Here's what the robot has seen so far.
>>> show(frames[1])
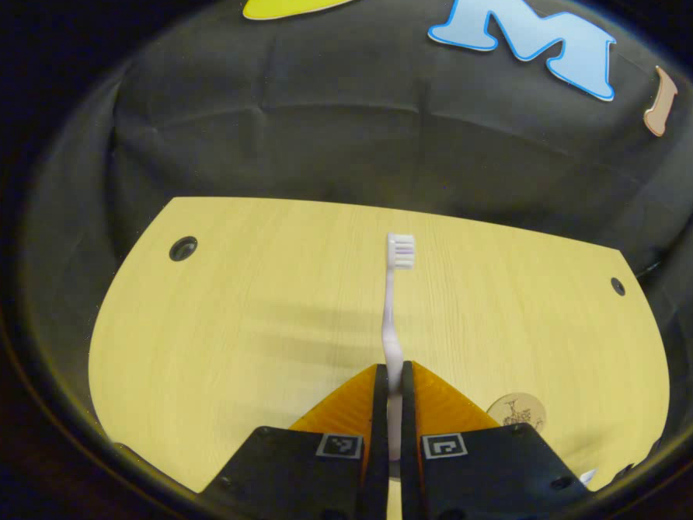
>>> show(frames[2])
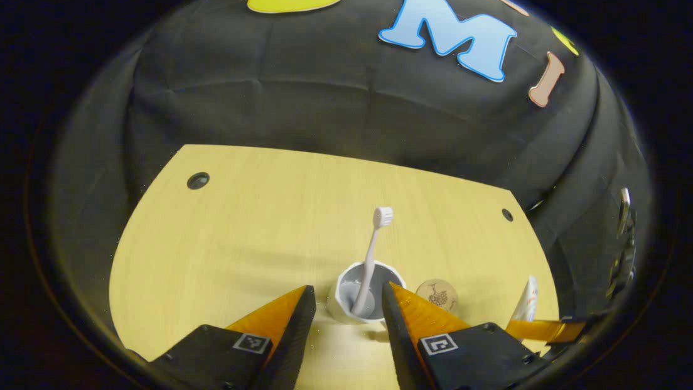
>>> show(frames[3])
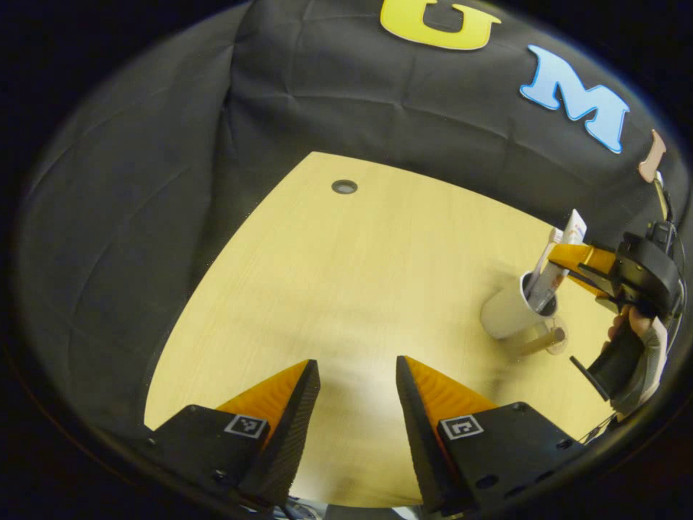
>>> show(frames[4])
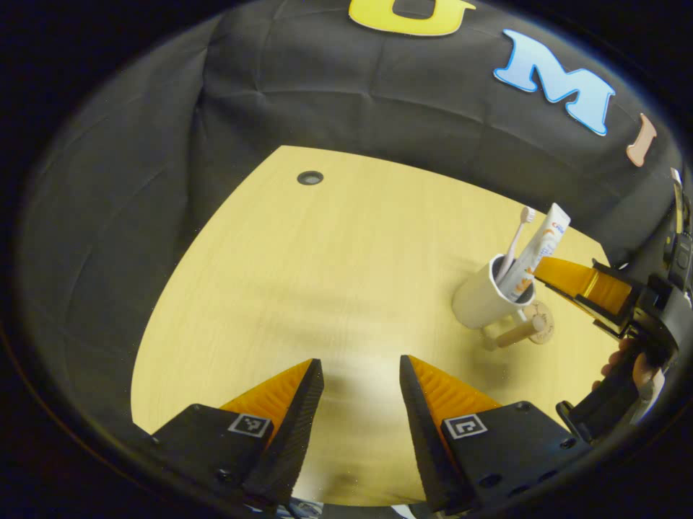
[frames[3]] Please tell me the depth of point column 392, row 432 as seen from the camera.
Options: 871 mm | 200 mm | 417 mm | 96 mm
200 mm
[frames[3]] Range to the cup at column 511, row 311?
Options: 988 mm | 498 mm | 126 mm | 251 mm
251 mm
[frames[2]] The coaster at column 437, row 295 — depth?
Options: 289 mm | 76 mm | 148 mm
289 mm
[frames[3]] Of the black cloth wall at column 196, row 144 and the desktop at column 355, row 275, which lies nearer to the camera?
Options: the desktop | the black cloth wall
the desktop
